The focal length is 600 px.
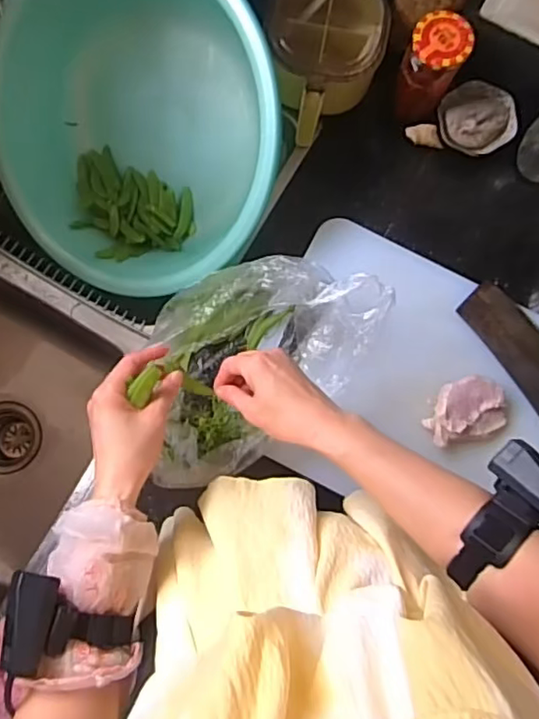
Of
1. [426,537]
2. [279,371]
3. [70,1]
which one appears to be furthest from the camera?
[70,1]

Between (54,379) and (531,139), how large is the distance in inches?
28.96

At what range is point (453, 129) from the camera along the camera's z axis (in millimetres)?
745

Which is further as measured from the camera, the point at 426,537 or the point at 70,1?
the point at 70,1

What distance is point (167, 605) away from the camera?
0.478 metres

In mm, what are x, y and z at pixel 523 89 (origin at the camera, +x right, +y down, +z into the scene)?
(350, -372, 848)

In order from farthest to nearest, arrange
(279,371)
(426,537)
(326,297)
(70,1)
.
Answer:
(70,1) → (326,297) → (279,371) → (426,537)

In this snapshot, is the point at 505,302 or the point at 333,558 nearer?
the point at 333,558

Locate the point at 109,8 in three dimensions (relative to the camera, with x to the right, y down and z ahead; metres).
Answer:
(-0.195, -0.426, 0.729)

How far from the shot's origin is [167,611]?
474mm

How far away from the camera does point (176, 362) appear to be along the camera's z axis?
2.287 feet

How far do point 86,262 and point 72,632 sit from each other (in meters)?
0.467

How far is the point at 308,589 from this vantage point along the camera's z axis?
44.7 cm

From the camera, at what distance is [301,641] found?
370 millimetres

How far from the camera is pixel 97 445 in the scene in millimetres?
523

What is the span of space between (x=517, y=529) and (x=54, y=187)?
681 millimetres

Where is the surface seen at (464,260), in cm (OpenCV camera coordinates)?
(23.9, -12.1, 74.8)

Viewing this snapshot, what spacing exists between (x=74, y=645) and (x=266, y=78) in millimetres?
535

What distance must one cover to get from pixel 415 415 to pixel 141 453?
1.203 ft

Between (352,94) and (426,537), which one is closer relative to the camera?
(426,537)

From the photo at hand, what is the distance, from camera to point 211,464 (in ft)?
1.997

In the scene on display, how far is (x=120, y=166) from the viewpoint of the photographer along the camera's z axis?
81.9 centimetres

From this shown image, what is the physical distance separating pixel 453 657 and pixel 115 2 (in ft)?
2.526
